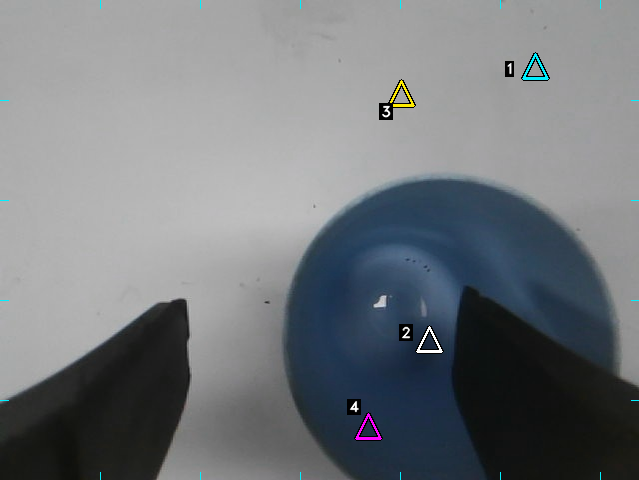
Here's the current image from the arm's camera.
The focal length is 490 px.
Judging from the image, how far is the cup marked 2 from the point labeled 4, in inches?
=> Around 2.1 inches, point to point.
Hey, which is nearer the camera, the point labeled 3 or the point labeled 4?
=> Pretty sure it's the point labeled 4.
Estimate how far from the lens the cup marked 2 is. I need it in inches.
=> Close to 7.6 inches.
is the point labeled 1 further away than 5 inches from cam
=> yes
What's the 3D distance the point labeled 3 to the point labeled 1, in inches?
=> That's roughly 2.3 inches.
